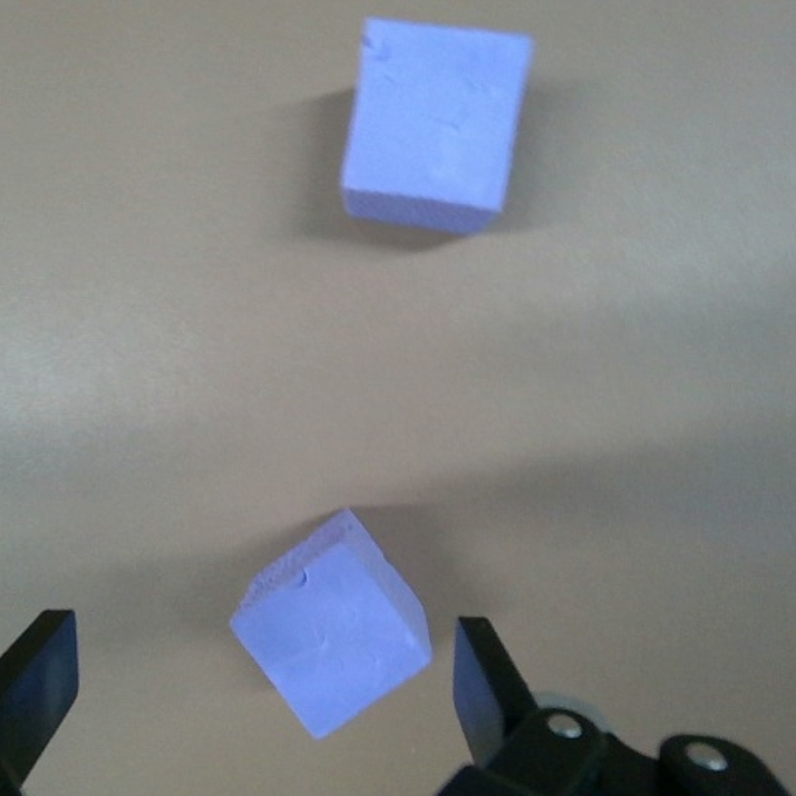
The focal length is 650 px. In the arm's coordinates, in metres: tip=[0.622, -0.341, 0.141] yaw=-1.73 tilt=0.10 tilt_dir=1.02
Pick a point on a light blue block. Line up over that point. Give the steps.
Light blue block: at (440, 90)
Going straight down, the gripper lands at: (314, 518)
Offset right in the image ≈ 0.055 m
Offset up in the image ≈ 0.171 m
Image right, in the arm's axes = (cos(yaw), sin(yaw)) = (cos(-1.73), sin(-1.73)) = (-0.159, -0.987)
Image up, in the arm's axes = (-sin(yaw), cos(yaw)) = (0.987, -0.159)
Move = offset right × image right + offset up × image up = 0.055 × (-0.159, -0.987) + 0.171 × (0.987, -0.159) = (0.160, -0.081) m
Target = tip + move = (0.622, -0.341) + (0.160, -0.081) = (0.782, -0.422) m
Length of the move = √(0.160² + (-0.081)²) = 0.179 m
Lined up already (within 0.02 m)? 0.179 ≥ 0.02, so no
